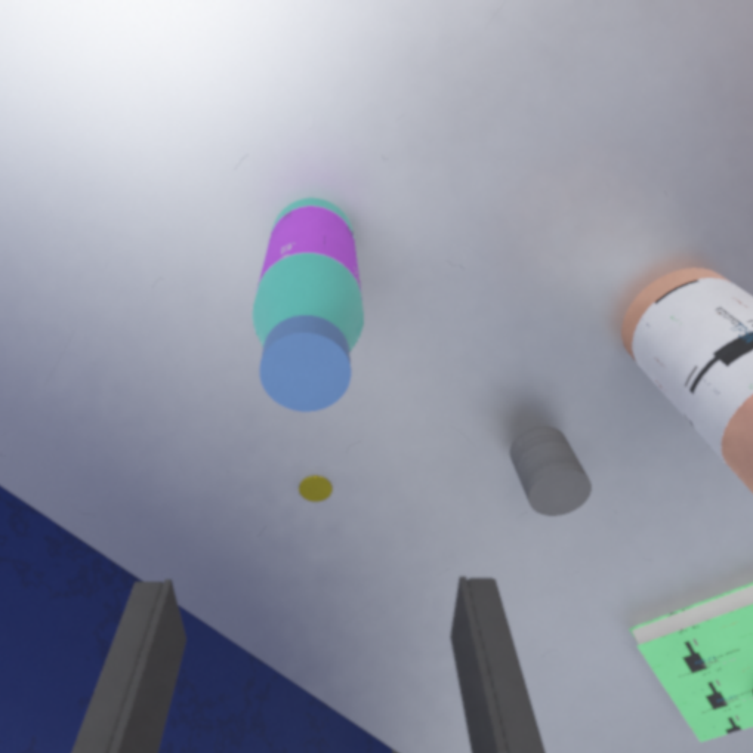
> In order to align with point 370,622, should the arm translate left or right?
Right.
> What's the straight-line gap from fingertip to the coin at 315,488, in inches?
11.3 inches.
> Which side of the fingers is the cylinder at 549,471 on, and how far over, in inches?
Right 5.0 inches.
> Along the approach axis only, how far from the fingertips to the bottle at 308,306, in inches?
4.5 inches.
